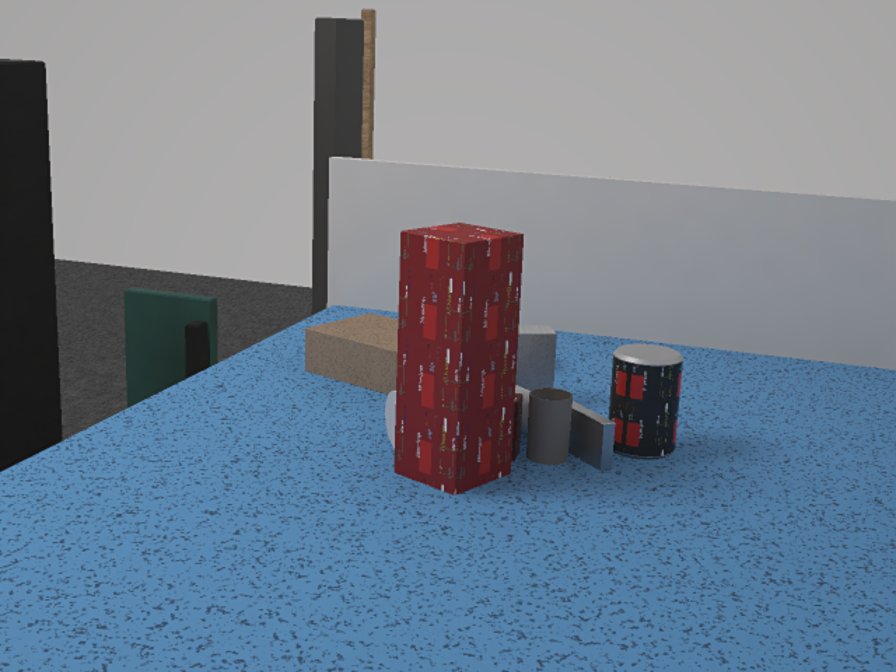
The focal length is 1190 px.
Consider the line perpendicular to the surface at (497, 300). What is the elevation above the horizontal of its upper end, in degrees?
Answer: roughly 0°
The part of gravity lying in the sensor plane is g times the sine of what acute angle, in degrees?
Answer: roughly 75°
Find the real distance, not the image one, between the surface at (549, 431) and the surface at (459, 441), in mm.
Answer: roughly 132 mm
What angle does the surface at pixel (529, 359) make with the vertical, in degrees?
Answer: roughly 0°
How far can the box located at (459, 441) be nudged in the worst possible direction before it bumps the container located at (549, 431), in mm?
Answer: roughly 44 mm
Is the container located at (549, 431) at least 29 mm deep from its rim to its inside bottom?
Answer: yes
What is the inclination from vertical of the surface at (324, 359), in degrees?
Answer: roughly 0°
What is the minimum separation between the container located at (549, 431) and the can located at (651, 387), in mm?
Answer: roughly 52 mm
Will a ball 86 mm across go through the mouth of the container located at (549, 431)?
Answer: no
